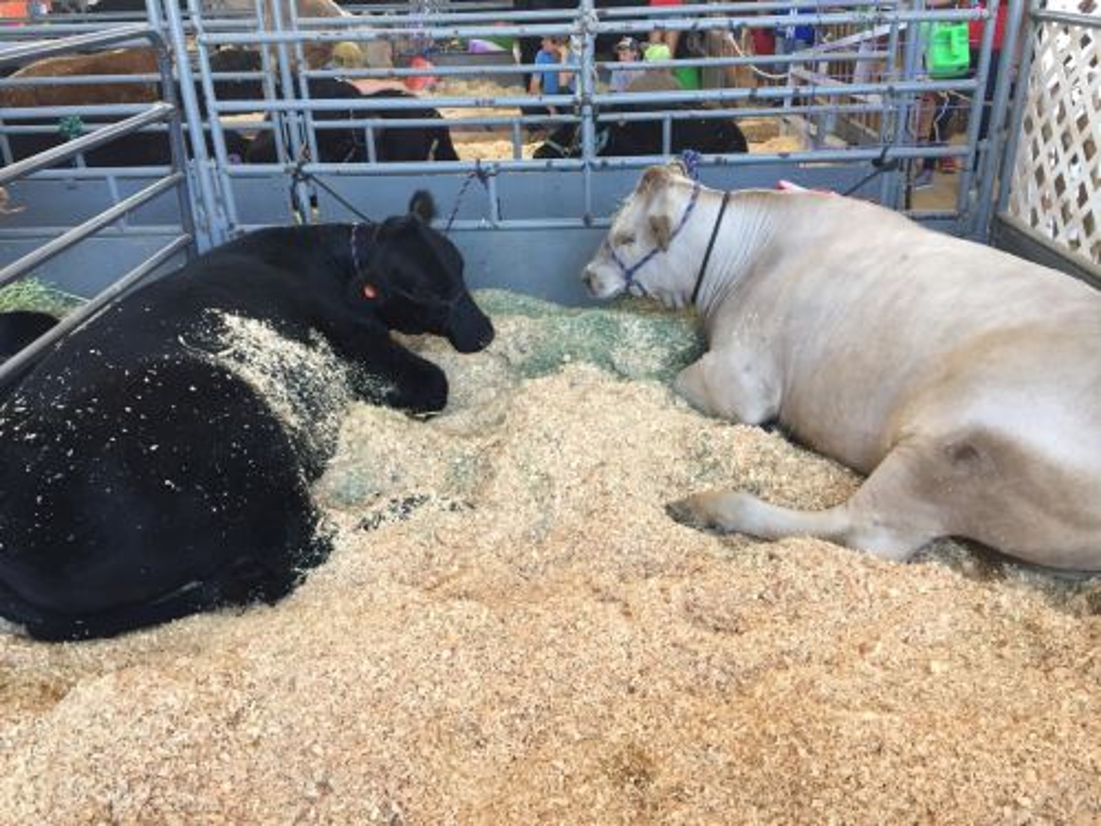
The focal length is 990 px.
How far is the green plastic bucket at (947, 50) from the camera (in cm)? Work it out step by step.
Opposite edges: (947, 21), (947, 78)
Actual size ≈ 27.8 cm
Size in the image = 78 - 21 = 57 px
Distance from the camera = focal length · actual size / size in the image = 990 · 27.8 / 57 = 482.8 cm
